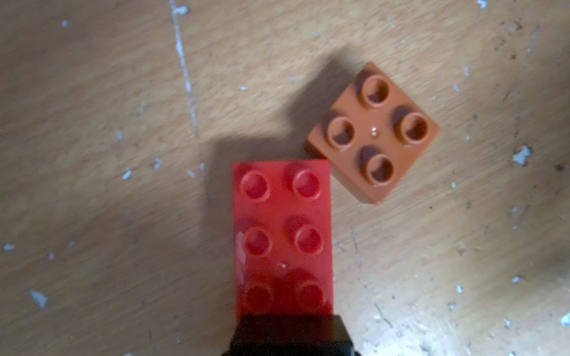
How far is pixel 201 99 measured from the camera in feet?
0.37

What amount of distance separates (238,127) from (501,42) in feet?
0.34

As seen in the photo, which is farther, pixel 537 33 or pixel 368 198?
pixel 537 33

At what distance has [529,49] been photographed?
118mm

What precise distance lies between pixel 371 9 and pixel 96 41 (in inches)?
3.91

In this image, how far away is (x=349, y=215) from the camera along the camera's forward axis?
0.11m

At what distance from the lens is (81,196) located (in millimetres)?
110

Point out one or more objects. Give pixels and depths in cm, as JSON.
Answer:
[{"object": "orange-brown square brick", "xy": [375, 131], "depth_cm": 9.7}, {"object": "long red lego brick", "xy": [281, 236], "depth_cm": 9.4}]

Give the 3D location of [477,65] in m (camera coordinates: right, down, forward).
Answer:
(0.072, -0.039, 0.118)

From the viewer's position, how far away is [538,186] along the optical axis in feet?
0.39

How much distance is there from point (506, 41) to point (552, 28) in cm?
1.8

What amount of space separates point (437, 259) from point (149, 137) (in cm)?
11.4

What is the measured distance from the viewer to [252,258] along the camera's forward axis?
0.308ft

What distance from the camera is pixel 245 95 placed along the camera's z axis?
11.4 cm

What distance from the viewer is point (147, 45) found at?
0.11 metres

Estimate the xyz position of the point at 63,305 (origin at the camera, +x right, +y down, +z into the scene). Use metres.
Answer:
(-0.079, 0.043, 0.109)

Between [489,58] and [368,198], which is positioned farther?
[489,58]
